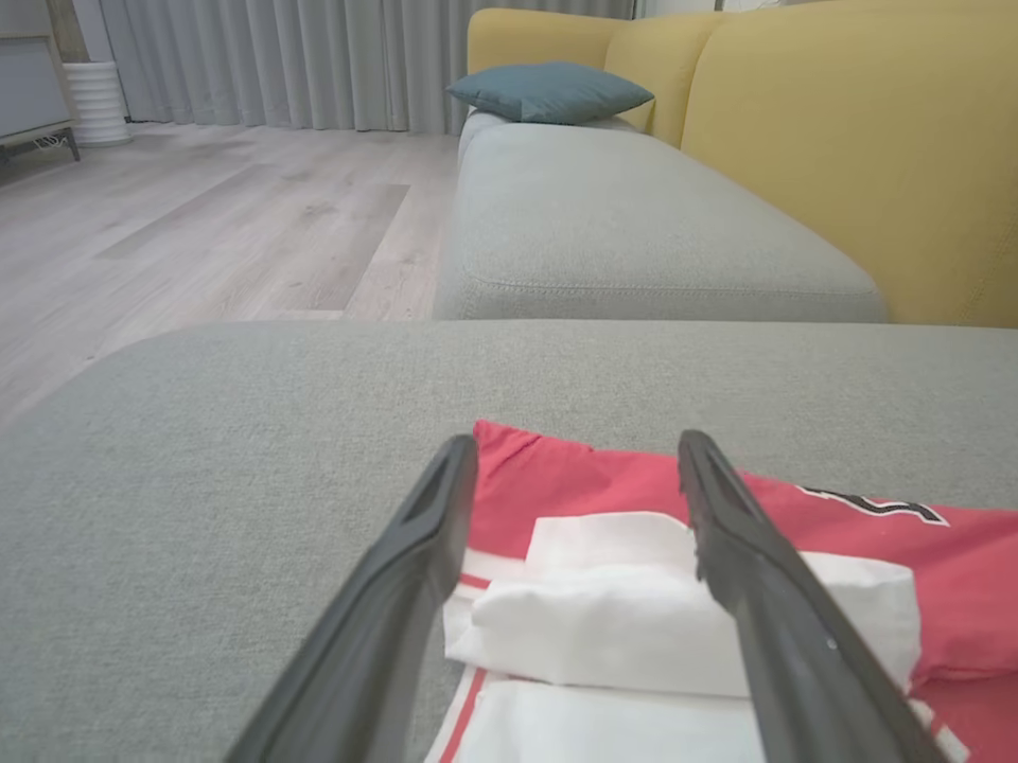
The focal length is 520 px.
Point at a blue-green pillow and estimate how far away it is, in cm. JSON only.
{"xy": [558, 93], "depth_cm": 147.1}
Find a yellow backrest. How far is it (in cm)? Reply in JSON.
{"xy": [1001, 141], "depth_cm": 54.1}
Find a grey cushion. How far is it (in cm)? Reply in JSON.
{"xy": [129, 552], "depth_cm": 20.2}
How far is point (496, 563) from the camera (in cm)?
18.8
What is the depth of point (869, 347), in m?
0.395
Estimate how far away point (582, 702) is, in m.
0.157
